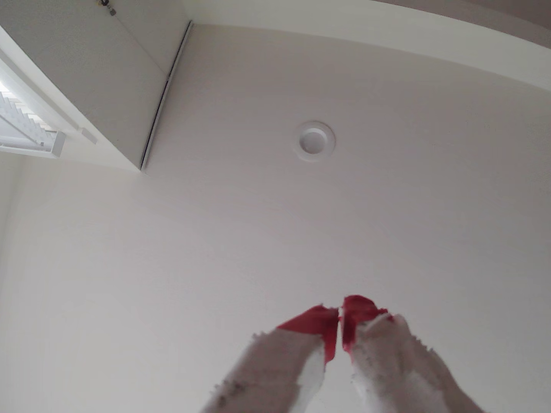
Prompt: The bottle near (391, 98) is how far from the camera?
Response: I can't spot any bottle.

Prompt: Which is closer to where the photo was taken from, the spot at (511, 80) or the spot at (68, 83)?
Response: The spot at (68, 83) is in front.

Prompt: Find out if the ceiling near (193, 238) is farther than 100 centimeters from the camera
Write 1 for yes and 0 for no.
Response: 0

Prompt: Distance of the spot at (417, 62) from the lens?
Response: Close to 67.2 centimeters.

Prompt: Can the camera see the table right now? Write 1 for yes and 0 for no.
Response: 0

